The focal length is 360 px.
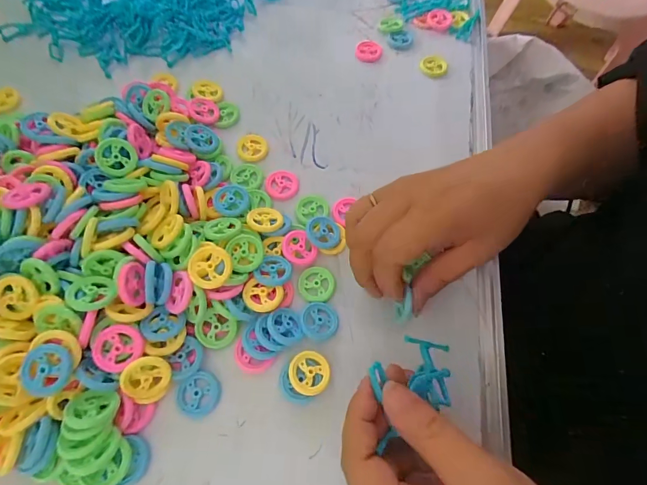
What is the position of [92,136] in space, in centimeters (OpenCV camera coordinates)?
(-19.3, -8.8, 30.3)

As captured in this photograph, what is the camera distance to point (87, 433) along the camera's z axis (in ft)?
0.706

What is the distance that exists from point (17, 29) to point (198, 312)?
0.409m

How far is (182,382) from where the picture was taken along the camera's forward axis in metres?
0.251

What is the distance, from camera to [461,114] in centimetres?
37.2

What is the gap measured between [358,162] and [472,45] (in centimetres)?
22.5

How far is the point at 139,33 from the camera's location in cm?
39.6

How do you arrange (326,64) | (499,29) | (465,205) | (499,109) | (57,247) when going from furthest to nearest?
(499,29), (499,109), (326,64), (57,247), (465,205)

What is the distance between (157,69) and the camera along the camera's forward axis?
399 mm

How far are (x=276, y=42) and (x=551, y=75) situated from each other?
52.4 cm

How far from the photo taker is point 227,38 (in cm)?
40.6

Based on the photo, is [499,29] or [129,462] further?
[499,29]

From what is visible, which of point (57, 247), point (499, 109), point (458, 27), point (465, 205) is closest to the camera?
point (465, 205)

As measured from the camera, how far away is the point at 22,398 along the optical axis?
22.0cm

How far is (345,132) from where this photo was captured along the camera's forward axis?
1.196 feet

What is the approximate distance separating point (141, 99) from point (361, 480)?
36.8 cm

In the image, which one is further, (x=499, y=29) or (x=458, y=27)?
(x=499, y=29)

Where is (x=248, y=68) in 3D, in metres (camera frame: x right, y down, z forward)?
(-0.083, -0.193, 0.400)

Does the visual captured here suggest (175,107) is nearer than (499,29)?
Yes

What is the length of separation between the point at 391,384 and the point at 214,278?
0.137m

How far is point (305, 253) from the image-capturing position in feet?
0.961

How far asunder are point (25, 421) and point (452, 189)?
29.1cm

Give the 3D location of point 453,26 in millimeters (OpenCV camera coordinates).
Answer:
(157, -260, 434)
